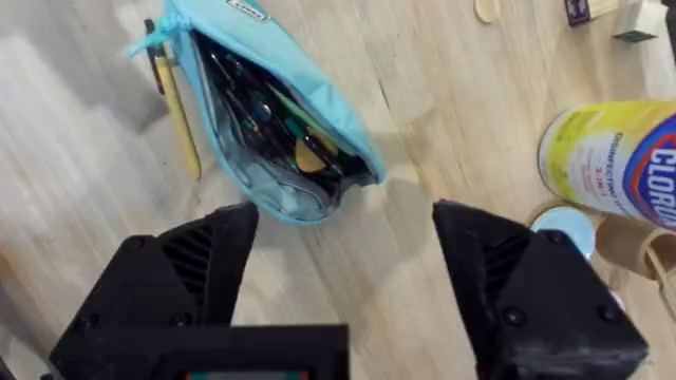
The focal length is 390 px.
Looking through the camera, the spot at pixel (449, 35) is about thirty-nine centimetres away.
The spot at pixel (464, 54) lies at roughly thirty-nine centimetres from the camera.
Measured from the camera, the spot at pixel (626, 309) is forty-seven centimetres away.
